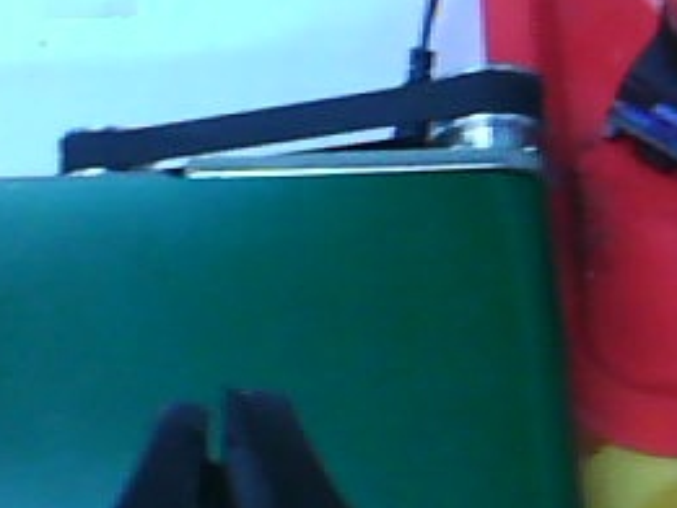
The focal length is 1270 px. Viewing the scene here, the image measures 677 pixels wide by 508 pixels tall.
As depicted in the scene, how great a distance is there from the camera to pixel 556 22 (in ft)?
1.193

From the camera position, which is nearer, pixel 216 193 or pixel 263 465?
pixel 263 465

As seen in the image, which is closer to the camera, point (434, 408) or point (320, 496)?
point (320, 496)

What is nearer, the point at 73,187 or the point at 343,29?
the point at 73,187

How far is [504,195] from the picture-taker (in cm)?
27.4

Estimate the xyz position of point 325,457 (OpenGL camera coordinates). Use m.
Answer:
(-0.003, -0.040, -0.255)

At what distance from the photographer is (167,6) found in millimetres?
376

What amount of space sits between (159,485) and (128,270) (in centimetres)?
17.8

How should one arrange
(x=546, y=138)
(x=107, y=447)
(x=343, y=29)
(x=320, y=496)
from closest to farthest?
1. (x=320, y=496)
2. (x=107, y=447)
3. (x=546, y=138)
4. (x=343, y=29)

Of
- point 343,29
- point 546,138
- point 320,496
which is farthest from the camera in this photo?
point 343,29

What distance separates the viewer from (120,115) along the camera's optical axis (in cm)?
36.1

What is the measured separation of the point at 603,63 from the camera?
36.2 cm

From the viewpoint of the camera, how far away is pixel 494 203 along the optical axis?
0.273 meters

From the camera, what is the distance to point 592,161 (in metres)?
0.349

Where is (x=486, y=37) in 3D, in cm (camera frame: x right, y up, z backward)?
(3.8, 5.6, -33.2)

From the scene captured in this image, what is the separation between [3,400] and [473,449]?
0.311ft

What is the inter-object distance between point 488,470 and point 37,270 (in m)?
0.101

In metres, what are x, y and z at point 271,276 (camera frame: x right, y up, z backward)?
(-0.014, -0.005, -0.268)

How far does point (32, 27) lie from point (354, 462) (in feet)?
0.613

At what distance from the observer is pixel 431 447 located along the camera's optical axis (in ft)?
0.839

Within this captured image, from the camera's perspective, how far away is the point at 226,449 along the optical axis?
0.104 metres

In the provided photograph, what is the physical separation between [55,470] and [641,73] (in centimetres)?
16.8

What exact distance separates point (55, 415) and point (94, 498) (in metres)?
0.019
